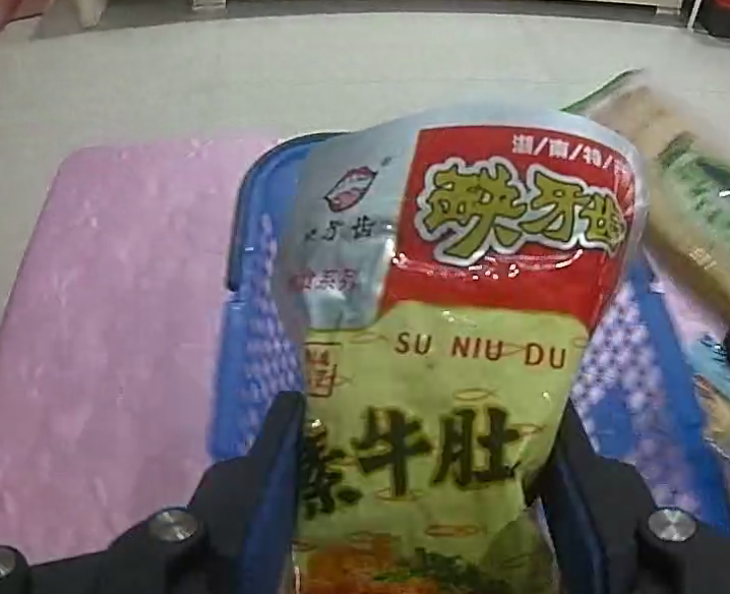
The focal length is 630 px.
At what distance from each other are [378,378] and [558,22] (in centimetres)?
165.3

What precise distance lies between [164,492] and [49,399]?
0.096m

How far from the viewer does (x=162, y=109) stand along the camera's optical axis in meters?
1.228

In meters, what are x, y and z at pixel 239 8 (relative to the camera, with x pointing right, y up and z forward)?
(-0.339, 0.740, 1.480)

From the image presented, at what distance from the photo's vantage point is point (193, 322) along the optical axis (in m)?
0.373

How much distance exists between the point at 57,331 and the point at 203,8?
54.01 inches

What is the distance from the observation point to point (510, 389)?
0.328 feet

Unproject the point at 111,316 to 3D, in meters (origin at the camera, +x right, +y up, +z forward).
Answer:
(-0.161, -0.015, 0.374)

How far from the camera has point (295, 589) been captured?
10.0 centimetres

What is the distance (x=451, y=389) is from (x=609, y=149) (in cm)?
5.1

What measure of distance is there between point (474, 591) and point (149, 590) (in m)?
0.053

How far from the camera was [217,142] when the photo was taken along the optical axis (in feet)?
1.577

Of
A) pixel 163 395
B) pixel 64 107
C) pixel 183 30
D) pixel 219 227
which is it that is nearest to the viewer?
pixel 163 395

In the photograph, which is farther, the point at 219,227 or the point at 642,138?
the point at 219,227

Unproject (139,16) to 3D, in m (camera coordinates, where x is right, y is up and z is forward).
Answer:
(-0.615, 0.728, 1.468)

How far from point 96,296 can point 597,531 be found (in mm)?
369

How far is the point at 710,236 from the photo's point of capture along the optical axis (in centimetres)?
13.8

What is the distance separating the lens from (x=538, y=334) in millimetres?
101

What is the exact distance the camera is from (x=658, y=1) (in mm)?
1522

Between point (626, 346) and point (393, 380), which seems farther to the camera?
point (626, 346)

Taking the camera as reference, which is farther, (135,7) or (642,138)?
(135,7)

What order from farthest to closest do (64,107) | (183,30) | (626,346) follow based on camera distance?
(183,30)
(64,107)
(626,346)

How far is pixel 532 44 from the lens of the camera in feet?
4.638
